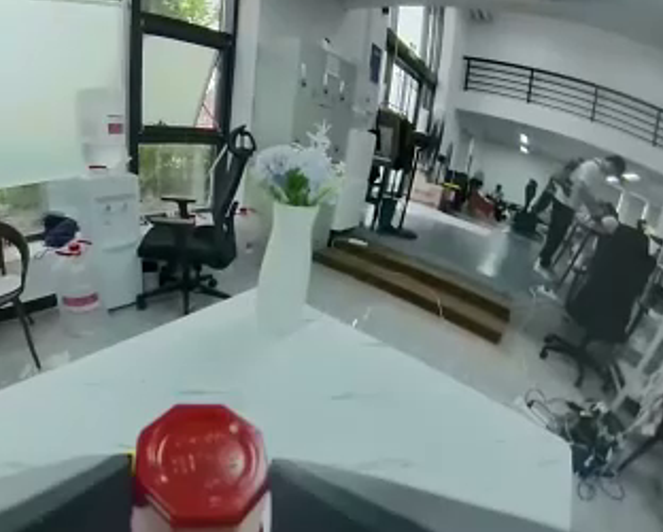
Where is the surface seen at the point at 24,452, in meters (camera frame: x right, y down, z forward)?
(-0.327, 0.211, 0.209)

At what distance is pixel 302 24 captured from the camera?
2.71m

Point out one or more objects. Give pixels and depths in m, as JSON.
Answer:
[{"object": "top red cup", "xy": [200, 486], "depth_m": 0.080}]

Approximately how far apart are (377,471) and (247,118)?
274.0 cm

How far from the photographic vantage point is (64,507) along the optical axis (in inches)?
1.66

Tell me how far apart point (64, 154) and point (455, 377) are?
2.96m

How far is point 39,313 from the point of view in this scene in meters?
1.40

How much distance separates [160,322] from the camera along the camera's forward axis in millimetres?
1697

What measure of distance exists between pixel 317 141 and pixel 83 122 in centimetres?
159.8

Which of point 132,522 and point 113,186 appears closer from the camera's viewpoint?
point 132,522

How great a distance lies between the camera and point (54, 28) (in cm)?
129.3

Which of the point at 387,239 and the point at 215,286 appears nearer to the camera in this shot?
the point at 215,286

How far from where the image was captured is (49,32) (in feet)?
4.20

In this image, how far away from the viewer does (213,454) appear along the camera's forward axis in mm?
89

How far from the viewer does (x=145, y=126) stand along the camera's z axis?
6.752 ft

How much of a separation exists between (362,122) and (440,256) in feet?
5.42

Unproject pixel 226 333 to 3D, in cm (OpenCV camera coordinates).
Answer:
(-18.6, 12.1, 55.3)

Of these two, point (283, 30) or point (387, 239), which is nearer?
point (283, 30)
